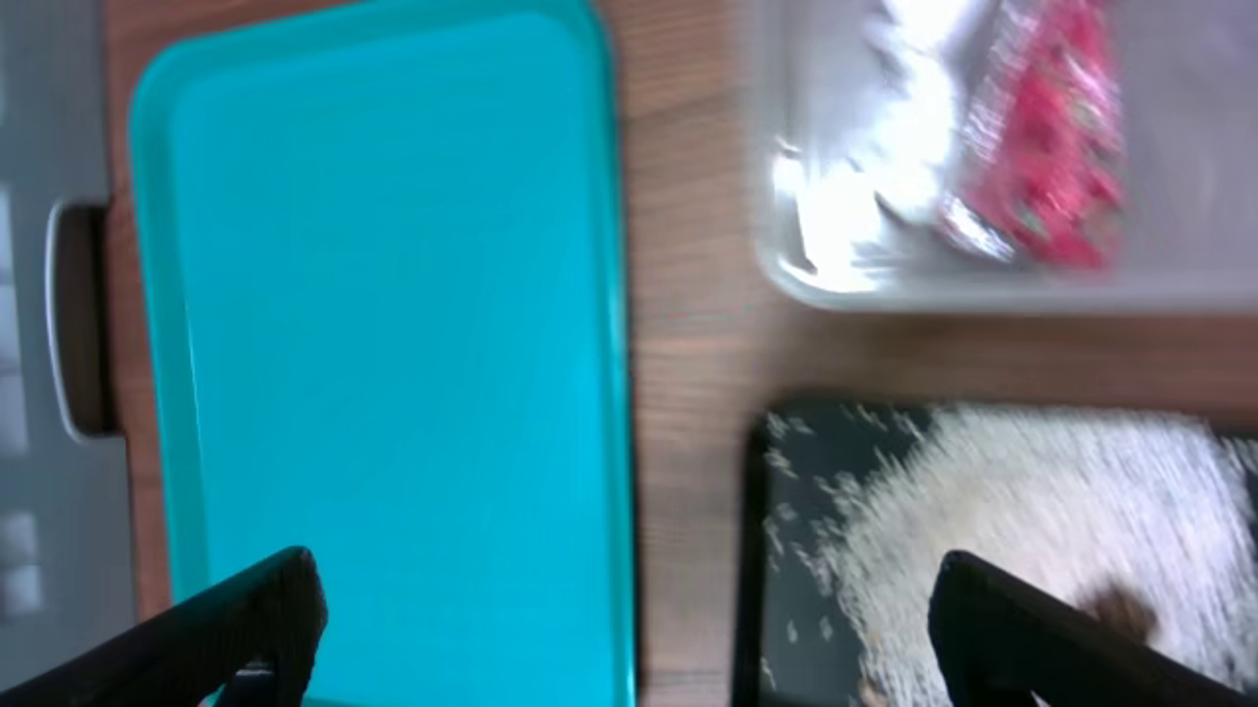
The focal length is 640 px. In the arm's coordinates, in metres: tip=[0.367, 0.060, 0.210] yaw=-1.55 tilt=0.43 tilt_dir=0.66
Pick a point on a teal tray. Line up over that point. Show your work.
Teal tray: pixel (374, 138)
Spot straight below the gripper: (747, 386)
Gap right in the picture ~ -0.204 m
Gap up in the picture ~ 0.128 m
Picture right, in the arm's axes = (cos(yaw), sin(yaw)) = (cos(-1.55), sin(-1.55)) = (0.021, -1.000)
Picture up, in the arm's axes = (-sin(yaw), cos(yaw)) = (1.000, 0.021)
Move = gap right * picture right + gap up * picture up = -0.204 * (0.021, -1.000) + 0.128 * (1.000, 0.021) = (0.124, 0.207) m
Goal = tip + move = (0.367, 0.060) + (0.124, 0.207) = (0.491, 0.267) m
Length of the move = sqrt(0.124**2 + 0.207**2) = 0.241 m
Lined up before moving (within 0.02 m)? 0.241 >= 0.02, so no
